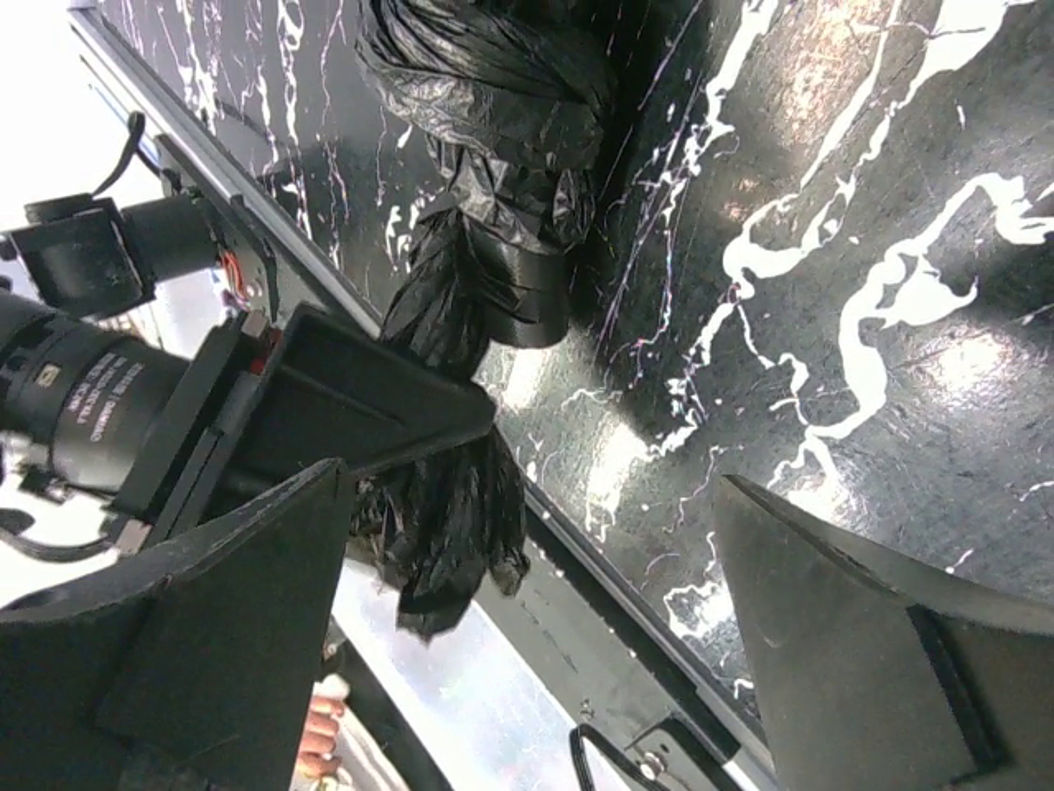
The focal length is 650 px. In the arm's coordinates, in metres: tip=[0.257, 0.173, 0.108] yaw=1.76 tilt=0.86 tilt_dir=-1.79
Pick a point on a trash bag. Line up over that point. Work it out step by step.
Trash bag: at (506, 86)
Spot straight below the gripper: (756, 344)
Offset right in the image ≈ -0.065 m
Offset up in the image ≈ 0.075 m
Image right, in the arm's axes = (cos(yaw), sin(yaw)) = (cos(1.76), sin(1.76)) = (-0.188, 0.982)
Image up, in the arm's axes = (-sin(yaw), cos(yaw)) = (-0.982, -0.188)
Move = offset right × image right + offset up × image up = -0.065 × (-0.188, 0.982) + 0.075 × (-0.982, -0.188) = (-0.061, -0.078) m
Goal = tip + move = (0.257, 0.173) + (-0.061, -0.078) = (0.196, 0.095) m
Distance to move = √((-0.061)² + (-0.078)²) = 0.099 m
Already lined up (within 0.02 m)? 0.099 ≥ 0.02, so no
